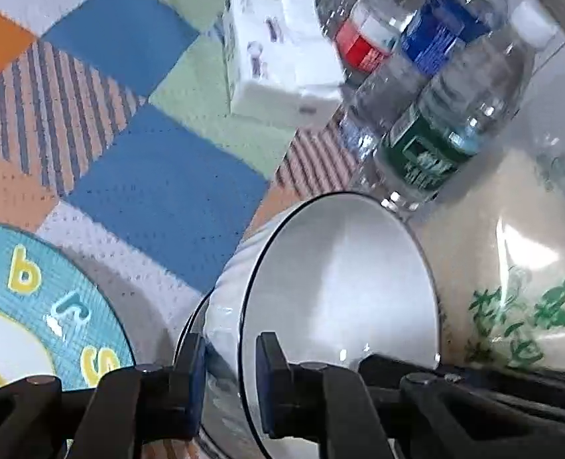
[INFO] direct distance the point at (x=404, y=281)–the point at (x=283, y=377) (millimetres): 116
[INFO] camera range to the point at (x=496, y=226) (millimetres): 301
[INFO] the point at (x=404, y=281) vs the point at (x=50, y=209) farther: point at (x=50, y=209)
